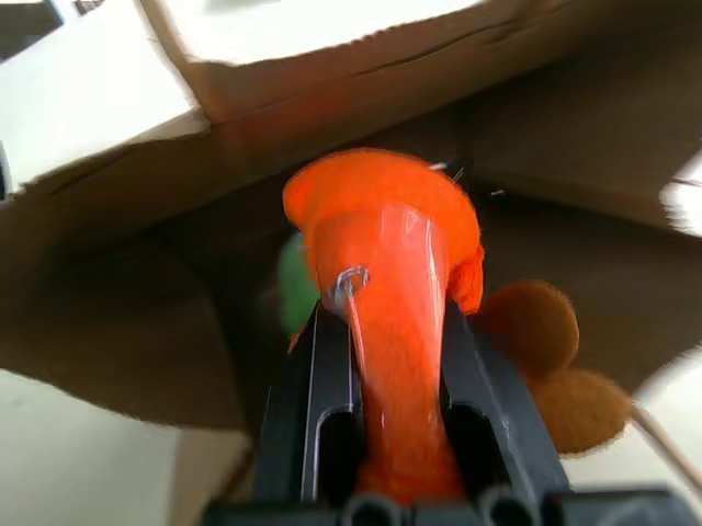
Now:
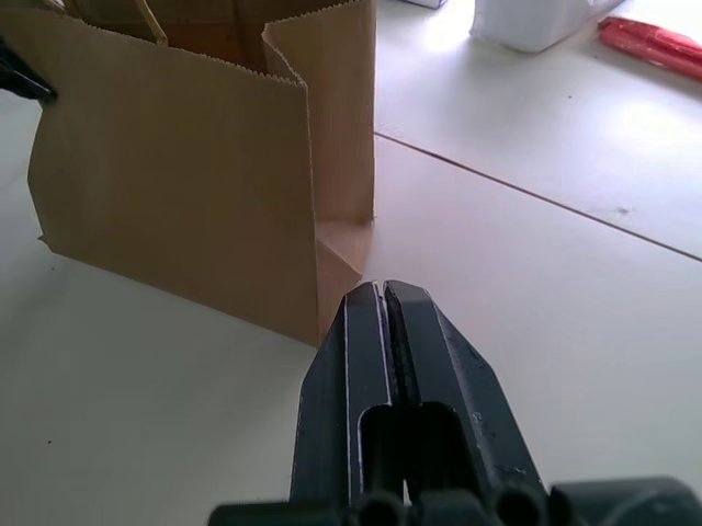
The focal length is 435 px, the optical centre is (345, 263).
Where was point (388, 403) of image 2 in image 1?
on the gripper
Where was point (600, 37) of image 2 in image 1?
out of view
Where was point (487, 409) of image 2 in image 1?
on the gripper
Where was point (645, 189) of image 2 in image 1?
out of view
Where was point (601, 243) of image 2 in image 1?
out of view
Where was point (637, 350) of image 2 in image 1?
out of view
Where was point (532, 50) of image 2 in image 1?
out of view
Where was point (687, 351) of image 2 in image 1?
out of view
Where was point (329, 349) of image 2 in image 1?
on the gripper
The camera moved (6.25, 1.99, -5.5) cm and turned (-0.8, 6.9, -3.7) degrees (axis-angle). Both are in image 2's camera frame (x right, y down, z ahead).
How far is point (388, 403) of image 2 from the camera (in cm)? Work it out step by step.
In image 1: it moves with the camera, so can't triangulate
Depth ≈ 6.1 cm
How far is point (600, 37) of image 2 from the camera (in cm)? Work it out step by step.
In image 1: out of view, so can't triangulate
Depth ≈ 41.9 cm
